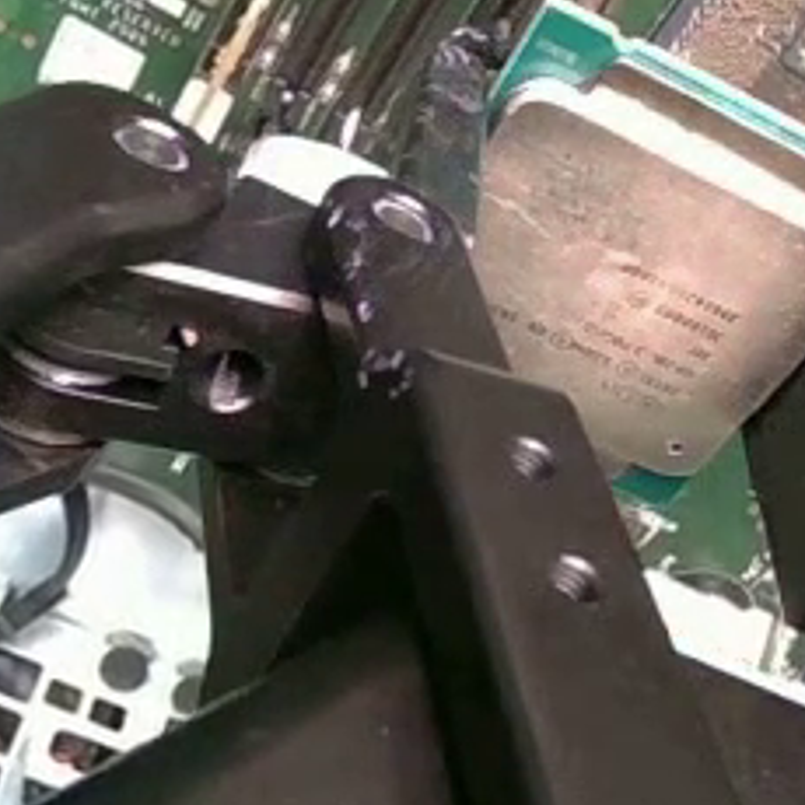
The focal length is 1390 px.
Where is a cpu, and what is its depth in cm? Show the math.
Position in the image: (663, 274)
Endpoints: (495, 91), (800, 359)
Apparent size = sqrt((800 - 495)^2 + (359 - 91)^2) = 406 px
True size: about 4.4 cm
Depth = focal length * true size / apparent size = 1390 * 4.4 / 406 = 15.1 cm
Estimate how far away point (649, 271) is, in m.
0.143
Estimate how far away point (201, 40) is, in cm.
20.8
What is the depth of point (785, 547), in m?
0.141
